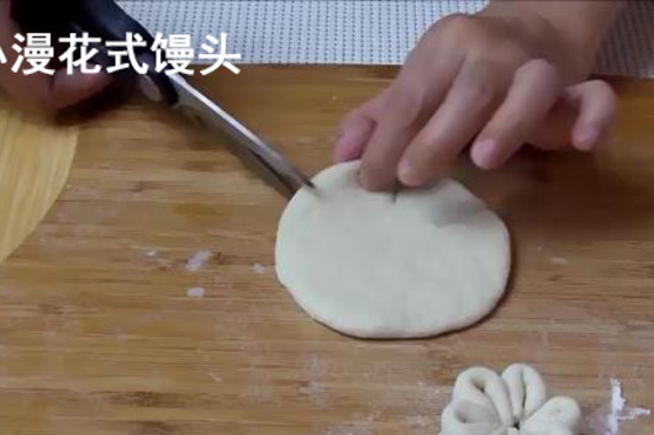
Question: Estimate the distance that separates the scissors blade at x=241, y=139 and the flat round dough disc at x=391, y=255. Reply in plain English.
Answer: The flat round dough disc at x=391, y=255 lies at a distance from the scissors blade at x=241, y=139 of about 8.2 cm.

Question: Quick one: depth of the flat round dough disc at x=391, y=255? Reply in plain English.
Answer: Measured from the camera, the flat round dough disc at x=391, y=255 is 68.4 cm away.

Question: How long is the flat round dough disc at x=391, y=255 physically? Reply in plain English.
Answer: The span of the flat round dough disc at x=391, y=255 along its longest direction is 9.6 cm.

